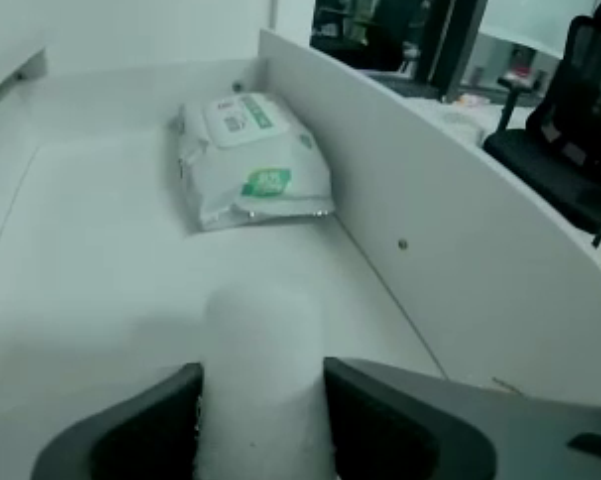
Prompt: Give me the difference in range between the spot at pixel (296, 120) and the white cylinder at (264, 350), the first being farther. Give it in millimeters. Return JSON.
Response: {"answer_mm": 170}

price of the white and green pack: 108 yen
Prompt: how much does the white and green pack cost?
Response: the white and green pack costs 108 yen.

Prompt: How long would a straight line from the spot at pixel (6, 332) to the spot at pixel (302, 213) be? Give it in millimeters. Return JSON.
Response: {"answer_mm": 227}

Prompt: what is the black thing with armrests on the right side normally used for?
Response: sitting on

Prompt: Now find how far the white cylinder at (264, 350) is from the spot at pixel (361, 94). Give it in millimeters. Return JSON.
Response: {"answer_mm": 179}

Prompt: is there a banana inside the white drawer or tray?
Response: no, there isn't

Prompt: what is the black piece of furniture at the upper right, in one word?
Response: chair

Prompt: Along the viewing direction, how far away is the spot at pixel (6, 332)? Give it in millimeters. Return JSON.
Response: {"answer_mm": 137}

